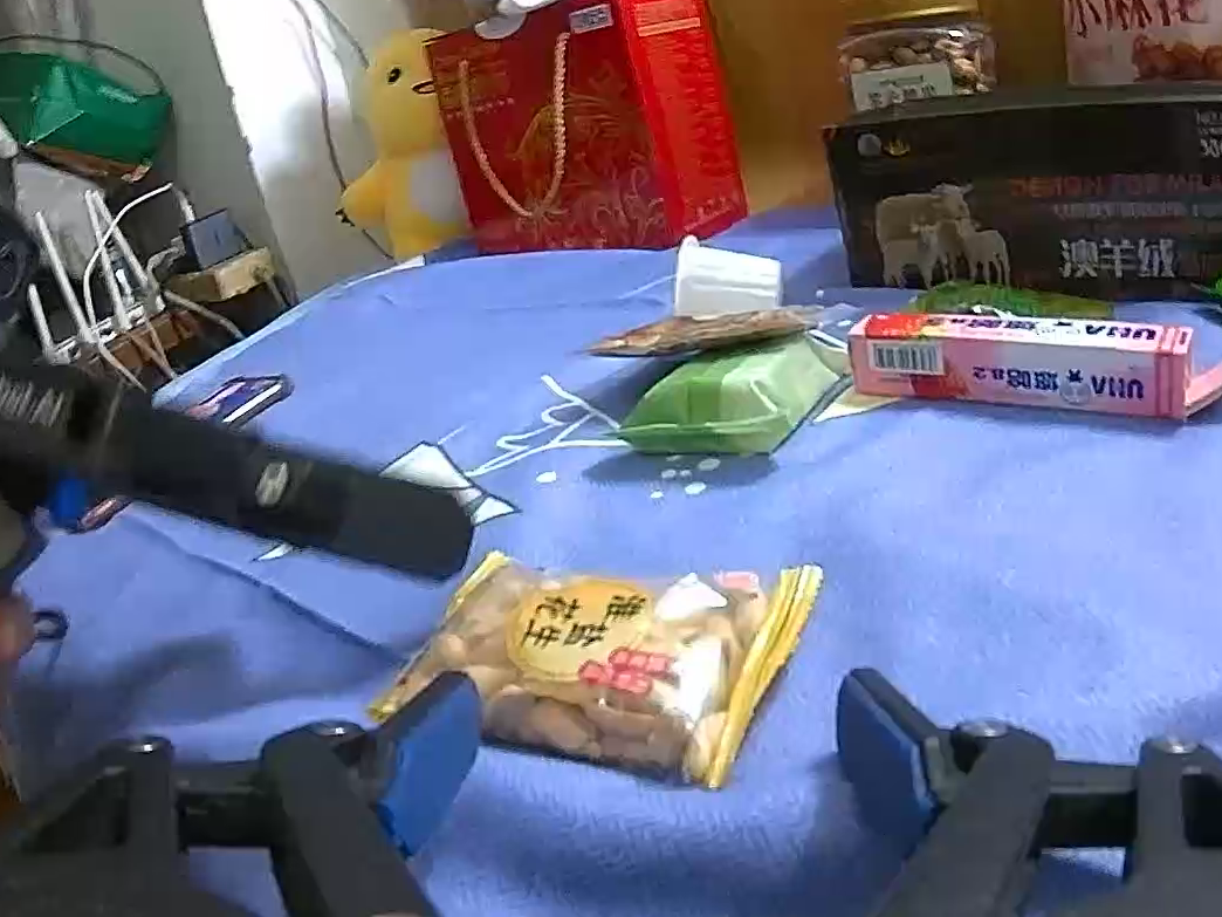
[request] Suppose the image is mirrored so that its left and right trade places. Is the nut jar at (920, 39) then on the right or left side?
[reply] left
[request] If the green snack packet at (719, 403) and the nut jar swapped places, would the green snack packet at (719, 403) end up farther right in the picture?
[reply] yes
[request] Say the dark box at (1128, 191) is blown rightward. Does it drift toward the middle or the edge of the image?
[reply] the edge
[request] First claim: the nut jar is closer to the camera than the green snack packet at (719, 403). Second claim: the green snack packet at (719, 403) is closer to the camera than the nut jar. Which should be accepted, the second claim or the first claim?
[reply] the second claim
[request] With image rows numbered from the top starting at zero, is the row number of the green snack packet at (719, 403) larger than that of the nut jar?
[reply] yes
